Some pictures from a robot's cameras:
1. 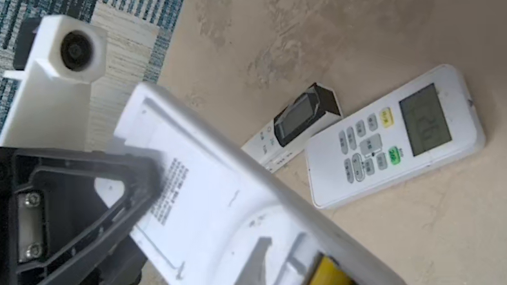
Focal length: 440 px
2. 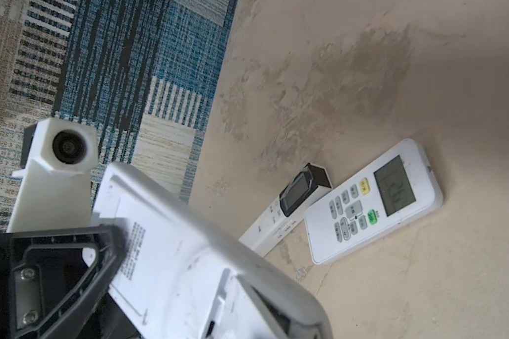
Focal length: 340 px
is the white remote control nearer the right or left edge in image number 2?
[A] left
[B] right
[B]
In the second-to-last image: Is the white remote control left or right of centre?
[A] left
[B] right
[B]
